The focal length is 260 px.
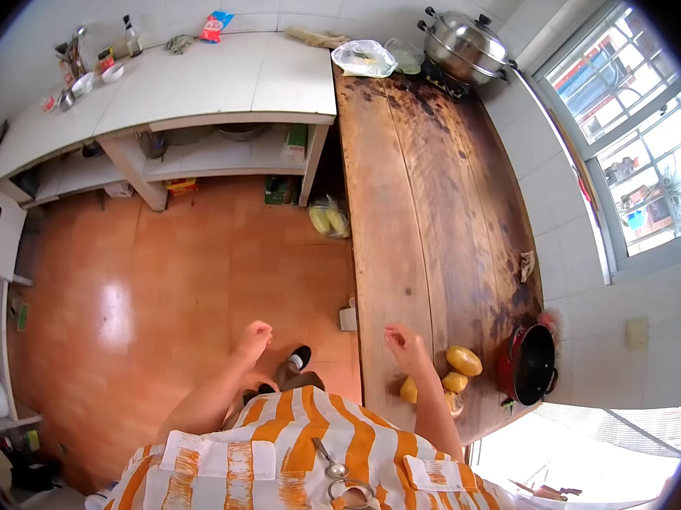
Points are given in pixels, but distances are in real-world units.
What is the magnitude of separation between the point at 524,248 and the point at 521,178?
30.2 cm

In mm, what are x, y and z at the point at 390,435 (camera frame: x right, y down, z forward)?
(55, 188, 223)

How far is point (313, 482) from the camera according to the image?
136mm

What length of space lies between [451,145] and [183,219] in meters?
1.341

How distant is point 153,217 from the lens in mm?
1195

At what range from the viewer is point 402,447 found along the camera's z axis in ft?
0.648

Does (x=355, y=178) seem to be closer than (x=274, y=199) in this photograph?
Yes

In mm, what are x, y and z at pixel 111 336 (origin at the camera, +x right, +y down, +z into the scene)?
(-1227, 417, 948)

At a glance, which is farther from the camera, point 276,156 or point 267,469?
point 276,156

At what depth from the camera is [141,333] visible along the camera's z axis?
100.7cm

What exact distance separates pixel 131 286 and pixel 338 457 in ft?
4.717

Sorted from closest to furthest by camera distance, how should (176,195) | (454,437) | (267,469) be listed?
(267,469) → (454,437) → (176,195)

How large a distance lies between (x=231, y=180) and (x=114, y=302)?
0.968 meters

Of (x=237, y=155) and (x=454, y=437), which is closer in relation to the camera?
(x=454, y=437)

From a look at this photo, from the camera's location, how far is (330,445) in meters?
0.190

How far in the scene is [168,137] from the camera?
91.6cm

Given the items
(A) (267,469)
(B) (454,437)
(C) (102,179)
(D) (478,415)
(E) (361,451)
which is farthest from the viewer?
(C) (102,179)

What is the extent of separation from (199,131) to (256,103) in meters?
0.486

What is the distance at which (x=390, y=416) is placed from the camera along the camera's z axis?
0.536 m

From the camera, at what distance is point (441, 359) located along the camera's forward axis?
1.930ft

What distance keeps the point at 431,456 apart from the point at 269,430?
0.521 feet

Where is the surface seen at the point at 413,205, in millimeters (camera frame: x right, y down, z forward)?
(203, -139, 698)

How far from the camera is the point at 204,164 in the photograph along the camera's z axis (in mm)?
1019
